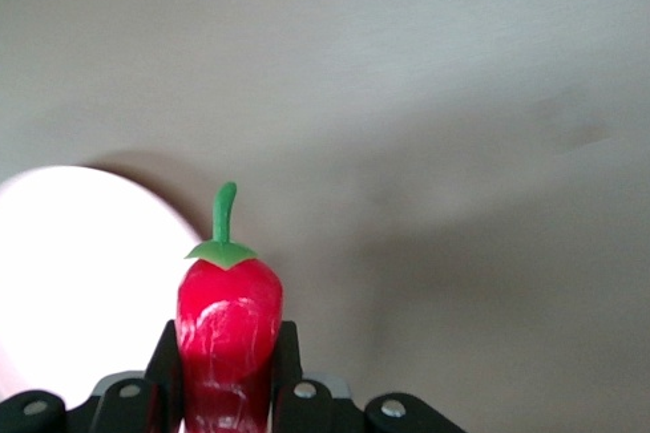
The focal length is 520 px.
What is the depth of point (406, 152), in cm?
26.8
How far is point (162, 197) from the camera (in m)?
0.320
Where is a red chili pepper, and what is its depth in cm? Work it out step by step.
Pixel: (227, 328)
Opposite edges: (176, 326), (281, 326)
Size in the image = 281 − 176 = 105 px
Actual size ≈ 2.8 cm
Distance from the camera = focal length × actual size / size in the image = 520 × 2.8 / 105 = 13.9 cm
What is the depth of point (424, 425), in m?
0.103
